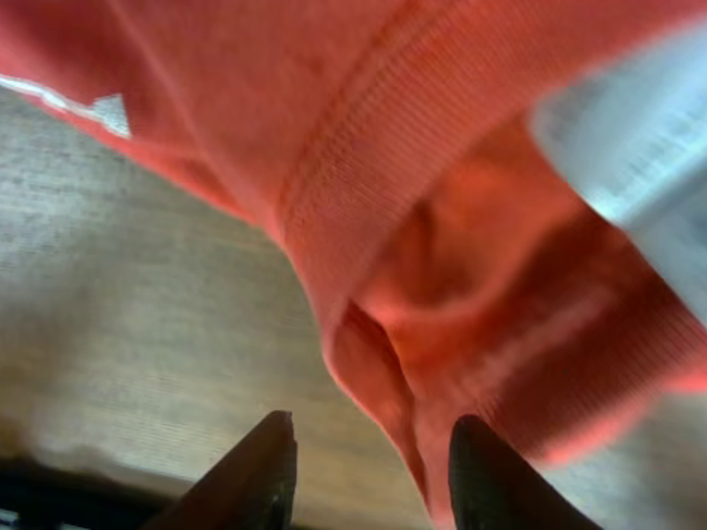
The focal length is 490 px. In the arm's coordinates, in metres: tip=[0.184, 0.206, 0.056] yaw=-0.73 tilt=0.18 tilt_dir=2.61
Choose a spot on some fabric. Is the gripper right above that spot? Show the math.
Fabric: at (441, 285)
Spot straight below the gripper: (406, 292)
Offset right in the image ≈ 0.009 m
Offset up in the image ≈ 0.002 m
Image right, in the arm's axes = (cos(yaw), sin(yaw)) = (cos(-0.73), sin(-0.73)) = (0.745, -0.667)
Image up, in the arm's axes = (-sin(yaw), cos(yaw)) = (0.667, 0.745)
Move = offset right × image right + offset up × image up = 0.009 × (0.745, -0.667) + 0.002 × (0.667, 0.745) = (0.008, -0.005) m
New position = tip + move = (0.184, 0.206) + (0.008, -0.005) = (0.192, 0.201) m
Distance to move = √(0.008² + (-0.005)²) = 0.009 m
Lined up (within 0.02 m)? 0.009 < 0.02, so yes
